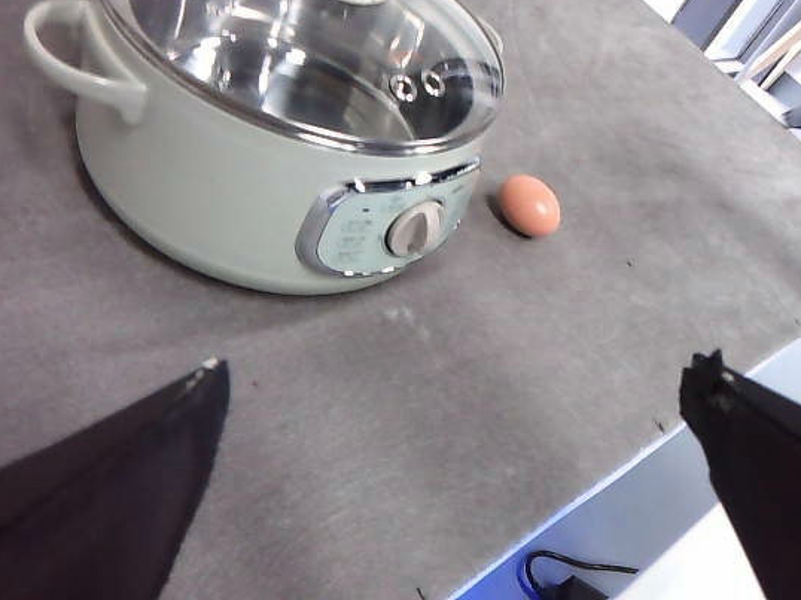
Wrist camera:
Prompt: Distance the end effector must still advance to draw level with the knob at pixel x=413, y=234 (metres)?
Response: The knob at pixel x=413, y=234 lies ahead of the gripper tips, along the gripper axis, by 0.256 metres.

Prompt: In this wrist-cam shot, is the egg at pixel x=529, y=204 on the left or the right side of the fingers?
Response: The egg at pixel x=529, y=204 is positioned to the gripper's right.

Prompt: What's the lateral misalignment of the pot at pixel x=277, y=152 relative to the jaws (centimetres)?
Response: Lining my fingers up with the pot at pixel x=277, y=152 takes a sideways move of 8.7 centimetres to the left.

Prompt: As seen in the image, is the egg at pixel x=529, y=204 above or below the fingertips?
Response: In the image, the egg at pixel x=529, y=204 is above the fingertips.

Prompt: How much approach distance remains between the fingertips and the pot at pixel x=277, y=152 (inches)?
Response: In the gripper's forward direction, the gap from the tips to the pot at pixel x=277, y=152 measures 8.1 inches.

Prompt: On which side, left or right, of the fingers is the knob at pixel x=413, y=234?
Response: The side of the gripper that the knob at pixel x=413, y=234 is on is the left.

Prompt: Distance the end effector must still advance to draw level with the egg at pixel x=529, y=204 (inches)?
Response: The egg at pixel x=529, y=204 lies ahead of the gripper tips, along the gripper axis, by 16.2 inches.

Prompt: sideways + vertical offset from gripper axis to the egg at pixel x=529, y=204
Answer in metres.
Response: The alignment correction needed for the egg at pixel x=529, y=204 in the gripper's frame is 0.057 metres to the right and 0.091 metres down.

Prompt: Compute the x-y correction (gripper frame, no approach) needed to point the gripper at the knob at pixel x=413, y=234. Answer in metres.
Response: The sideways and vertical offset from the gripper's axis to the knob at pixel x=413, y=234 is 0.027 metres to the left and 0.061 metres down.

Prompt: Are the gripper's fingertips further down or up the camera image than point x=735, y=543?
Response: In the camera image, the gripper's fingertips appear further up.

